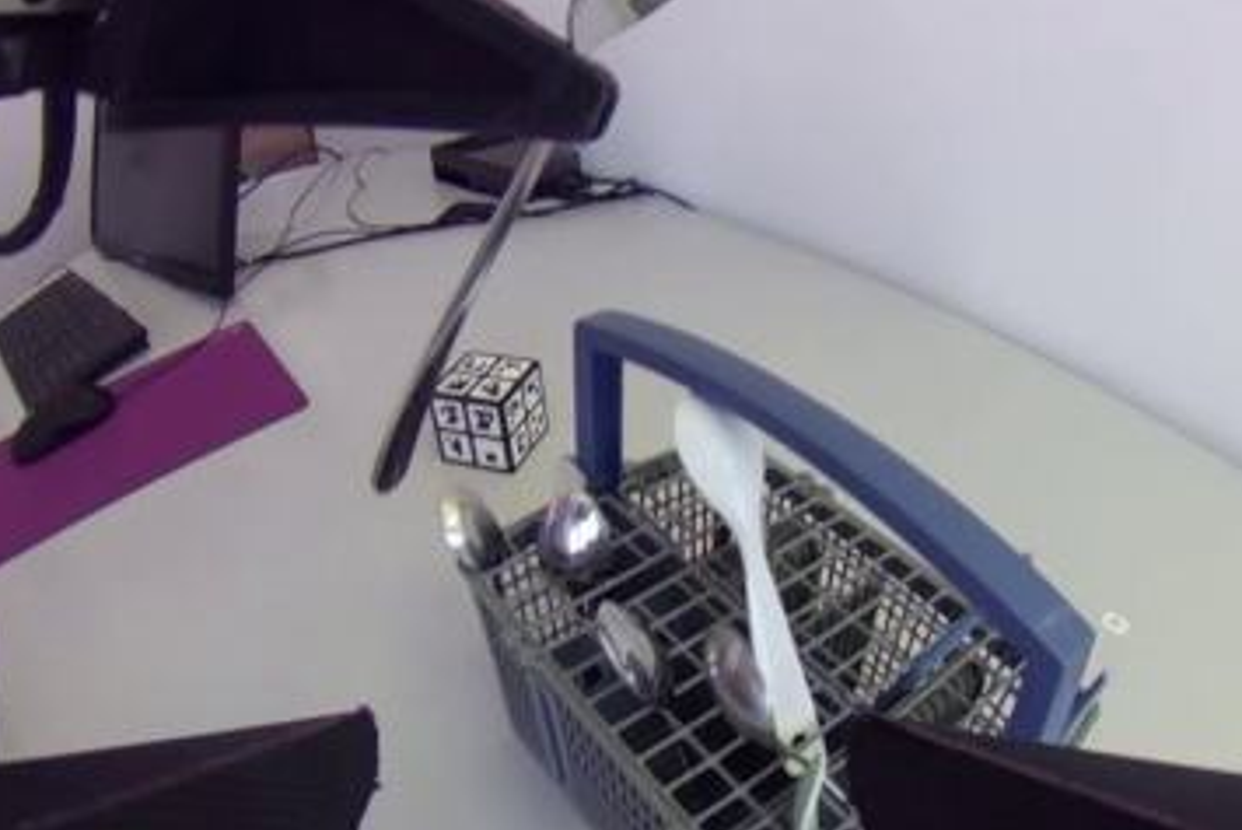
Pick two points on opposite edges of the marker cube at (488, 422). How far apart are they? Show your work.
Real size ≈ 8.6 cm
Edge pixels: (488, 351), (488, 471)
Size in pixels = 471 - 351 = 120 px
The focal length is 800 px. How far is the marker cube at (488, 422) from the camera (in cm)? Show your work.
Depth = focal length × real size / size in pixels = 800 × 8.6 / 120 = 57.3 cm
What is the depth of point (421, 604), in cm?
46.8
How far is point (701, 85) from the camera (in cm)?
83.9
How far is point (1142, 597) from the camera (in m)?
0.434
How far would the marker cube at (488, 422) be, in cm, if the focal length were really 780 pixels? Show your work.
Depth = focal length × real size / size in pixels = 780 × 8.6 / 120 = 55.9 cm
